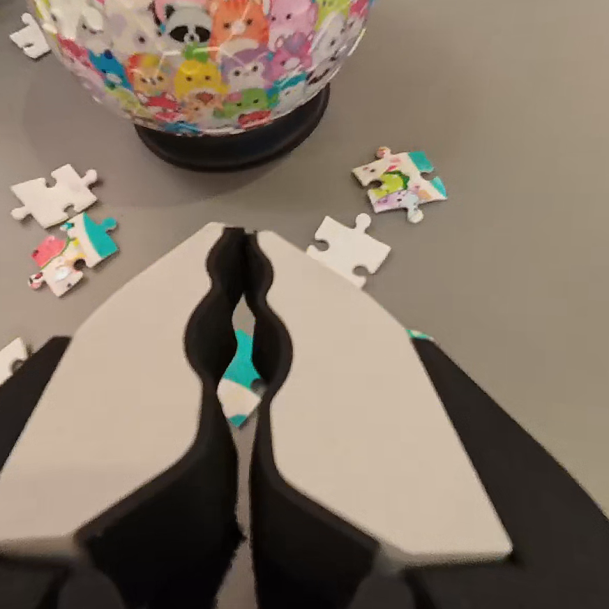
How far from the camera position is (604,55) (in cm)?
25.6

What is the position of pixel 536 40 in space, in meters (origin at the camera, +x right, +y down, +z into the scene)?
(0.102, -0.119, 0.262)

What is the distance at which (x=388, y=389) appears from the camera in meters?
0.09

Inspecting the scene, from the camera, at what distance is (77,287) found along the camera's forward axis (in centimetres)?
21.5

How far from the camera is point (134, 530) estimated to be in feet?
0.21

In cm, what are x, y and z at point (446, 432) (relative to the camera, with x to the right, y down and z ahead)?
(1.9, 1.8, 8.1)

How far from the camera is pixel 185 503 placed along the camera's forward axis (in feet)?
0.23

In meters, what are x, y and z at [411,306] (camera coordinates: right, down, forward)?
(0.037, 0.001, 0.208)

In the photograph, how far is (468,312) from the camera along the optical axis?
0.21 m

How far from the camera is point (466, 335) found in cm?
20.2

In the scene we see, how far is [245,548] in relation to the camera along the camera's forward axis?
17.4 cm

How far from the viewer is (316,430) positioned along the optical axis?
0.08m
